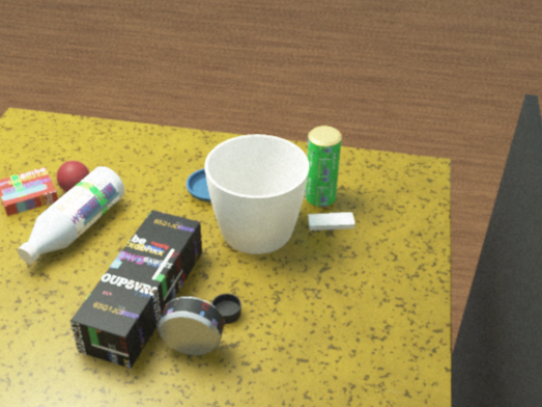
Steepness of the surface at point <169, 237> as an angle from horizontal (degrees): 0
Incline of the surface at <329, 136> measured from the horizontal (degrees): 1
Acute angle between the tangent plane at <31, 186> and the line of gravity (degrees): 90
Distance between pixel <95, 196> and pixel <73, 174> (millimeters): 82
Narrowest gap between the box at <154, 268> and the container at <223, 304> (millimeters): 62
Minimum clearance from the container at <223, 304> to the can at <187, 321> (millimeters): 29
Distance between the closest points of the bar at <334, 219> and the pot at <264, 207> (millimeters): 26
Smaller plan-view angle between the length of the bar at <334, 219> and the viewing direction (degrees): 85
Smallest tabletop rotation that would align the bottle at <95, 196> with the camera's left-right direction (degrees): 62
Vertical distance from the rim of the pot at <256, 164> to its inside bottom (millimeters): 124
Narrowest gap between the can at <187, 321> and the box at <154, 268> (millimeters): 18
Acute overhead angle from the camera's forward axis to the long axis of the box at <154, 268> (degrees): 19
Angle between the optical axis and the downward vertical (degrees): 50
